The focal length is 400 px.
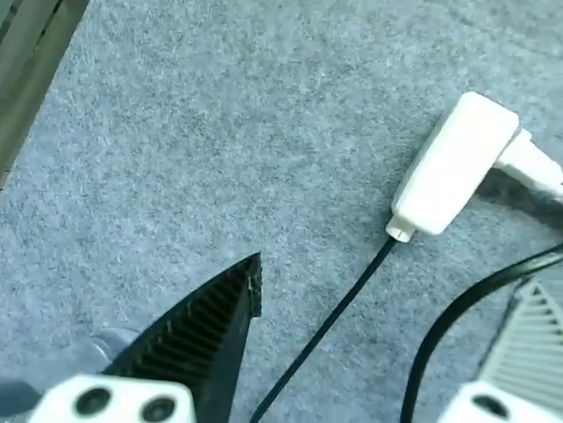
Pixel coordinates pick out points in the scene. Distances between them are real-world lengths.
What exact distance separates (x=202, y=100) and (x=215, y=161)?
0.097 ft

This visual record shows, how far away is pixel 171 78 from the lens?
19.0 cm

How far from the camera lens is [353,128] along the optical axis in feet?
0.549

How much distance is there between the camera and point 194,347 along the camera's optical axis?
8.9cm

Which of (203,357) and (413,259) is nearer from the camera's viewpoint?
(203,357)

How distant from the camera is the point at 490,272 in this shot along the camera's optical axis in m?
0.155

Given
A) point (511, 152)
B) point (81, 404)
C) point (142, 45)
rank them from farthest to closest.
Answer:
1. point (142, 45)
2. point (511, 152)
3. point (81, 404)

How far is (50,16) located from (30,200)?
9.7 cm

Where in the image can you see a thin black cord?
(321, 330)

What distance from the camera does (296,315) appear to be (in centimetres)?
17.8

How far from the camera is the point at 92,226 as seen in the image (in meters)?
0.205

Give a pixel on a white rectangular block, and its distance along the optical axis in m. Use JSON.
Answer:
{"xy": [450, 168], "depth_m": 0.132}

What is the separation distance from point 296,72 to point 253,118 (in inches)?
1.06

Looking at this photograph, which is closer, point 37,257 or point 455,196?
point 455,196

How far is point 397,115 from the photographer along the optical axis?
16.2 centimetres

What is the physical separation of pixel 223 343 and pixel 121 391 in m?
0.026

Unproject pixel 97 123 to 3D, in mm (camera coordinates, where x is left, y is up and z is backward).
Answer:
(93, 44, -202)

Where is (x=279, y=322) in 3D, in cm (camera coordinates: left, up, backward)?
(0.1, -5.1, -18.0)

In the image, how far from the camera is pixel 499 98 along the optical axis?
0.497ft
